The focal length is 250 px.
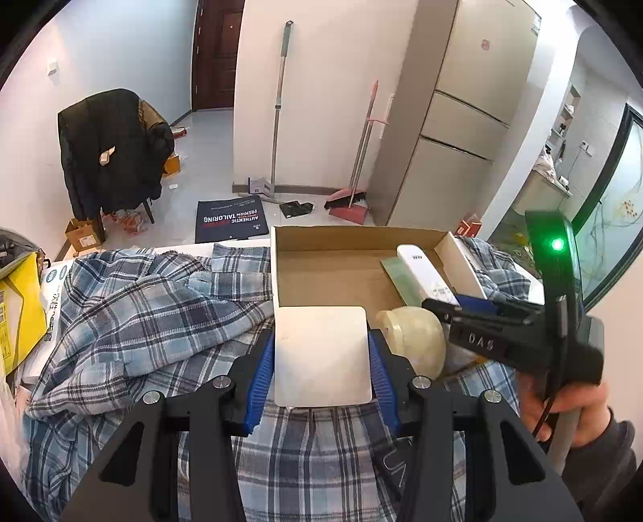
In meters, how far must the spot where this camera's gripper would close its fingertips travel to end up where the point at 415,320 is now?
0.087

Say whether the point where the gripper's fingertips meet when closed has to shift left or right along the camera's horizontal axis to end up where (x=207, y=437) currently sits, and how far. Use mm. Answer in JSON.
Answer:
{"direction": "left", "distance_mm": 29}

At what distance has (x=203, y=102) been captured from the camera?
289.3cm

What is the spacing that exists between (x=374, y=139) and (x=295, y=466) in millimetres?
1630

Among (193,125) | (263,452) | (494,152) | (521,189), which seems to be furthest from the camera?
(193,125)

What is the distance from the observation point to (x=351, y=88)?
1.128 metres

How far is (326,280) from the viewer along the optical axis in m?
0.271

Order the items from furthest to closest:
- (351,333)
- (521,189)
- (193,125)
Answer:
(193,125) > (521,189) > (351,333)

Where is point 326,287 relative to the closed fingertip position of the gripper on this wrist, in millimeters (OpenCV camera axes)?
(6, -17, 135)

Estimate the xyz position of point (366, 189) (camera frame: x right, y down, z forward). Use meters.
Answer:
(0.326, -0.585, 1.679)

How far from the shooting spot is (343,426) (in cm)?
18.0

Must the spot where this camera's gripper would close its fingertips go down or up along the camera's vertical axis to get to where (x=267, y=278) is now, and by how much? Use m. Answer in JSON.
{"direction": "up", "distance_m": 0.027}

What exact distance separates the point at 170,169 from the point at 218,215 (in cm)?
80.3

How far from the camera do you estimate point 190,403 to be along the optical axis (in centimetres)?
6.2

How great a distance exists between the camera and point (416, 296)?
0.887 feet

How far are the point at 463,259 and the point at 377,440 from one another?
235 mm

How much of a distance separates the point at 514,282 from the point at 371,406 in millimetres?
300

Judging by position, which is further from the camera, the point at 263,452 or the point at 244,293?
the point at 244,293

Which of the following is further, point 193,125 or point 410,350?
point 193,125

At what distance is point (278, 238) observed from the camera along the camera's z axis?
0.265m

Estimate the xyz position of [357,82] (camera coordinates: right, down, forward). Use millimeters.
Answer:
(206, -1079, 1099)

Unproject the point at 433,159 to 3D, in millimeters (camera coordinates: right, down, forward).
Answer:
(556, -555, 1049)

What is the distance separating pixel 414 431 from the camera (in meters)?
0.059

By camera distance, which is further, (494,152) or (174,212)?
(174,212)

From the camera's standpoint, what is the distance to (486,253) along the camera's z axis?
361mm

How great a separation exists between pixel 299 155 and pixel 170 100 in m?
2.472

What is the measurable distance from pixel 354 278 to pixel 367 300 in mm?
31
